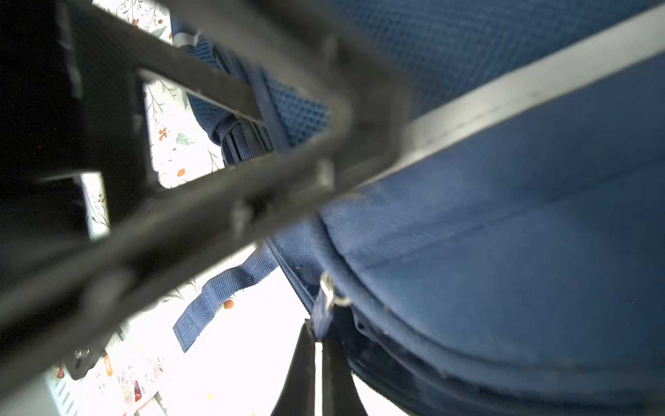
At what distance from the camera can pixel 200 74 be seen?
7.3 cm

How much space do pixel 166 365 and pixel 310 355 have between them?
21.4 centimetres

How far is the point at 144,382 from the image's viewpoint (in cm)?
21.6

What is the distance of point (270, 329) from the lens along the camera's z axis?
0.183 metres

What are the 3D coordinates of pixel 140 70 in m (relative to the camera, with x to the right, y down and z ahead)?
(-0.052, -0.036, 0.068)

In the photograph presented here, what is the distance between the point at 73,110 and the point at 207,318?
181 mm

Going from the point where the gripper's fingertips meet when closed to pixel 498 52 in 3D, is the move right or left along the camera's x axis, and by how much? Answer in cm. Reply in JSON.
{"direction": "right", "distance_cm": 3.7}

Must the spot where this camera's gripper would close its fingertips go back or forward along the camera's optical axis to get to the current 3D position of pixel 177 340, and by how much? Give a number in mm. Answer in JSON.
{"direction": "forward", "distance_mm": 114}

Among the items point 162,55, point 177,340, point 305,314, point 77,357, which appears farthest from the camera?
point 77,357

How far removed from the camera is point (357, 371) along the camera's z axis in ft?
0.290

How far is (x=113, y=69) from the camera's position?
0.065 meters

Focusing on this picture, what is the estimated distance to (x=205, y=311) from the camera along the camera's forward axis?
0.659 ft

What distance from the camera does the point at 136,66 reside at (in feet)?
0.219

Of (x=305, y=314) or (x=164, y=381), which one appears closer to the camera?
(x=305, y=314)

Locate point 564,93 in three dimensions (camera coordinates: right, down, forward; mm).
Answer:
(46, -19, 44)

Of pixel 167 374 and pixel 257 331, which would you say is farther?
pixel 167 374

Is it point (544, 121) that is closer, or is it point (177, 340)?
point (544, 121)

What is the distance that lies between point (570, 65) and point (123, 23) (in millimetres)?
106

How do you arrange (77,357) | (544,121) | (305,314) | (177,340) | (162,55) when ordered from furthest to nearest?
(77,357) → (177,340) → (305,314) → (162,55) → (544,121)

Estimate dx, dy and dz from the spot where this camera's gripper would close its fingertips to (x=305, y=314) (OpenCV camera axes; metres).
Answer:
(-0.010, 0.028, 0.080)

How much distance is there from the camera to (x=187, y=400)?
19.9 centimetres

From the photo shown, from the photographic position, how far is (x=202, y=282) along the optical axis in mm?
210

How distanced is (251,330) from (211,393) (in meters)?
0.062

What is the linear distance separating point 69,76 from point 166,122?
0.224m

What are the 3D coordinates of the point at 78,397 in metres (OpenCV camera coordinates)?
(-0.252, 0.190, 0.243)

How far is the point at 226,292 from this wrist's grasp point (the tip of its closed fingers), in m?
0.126

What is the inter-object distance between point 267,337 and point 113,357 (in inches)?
7.09
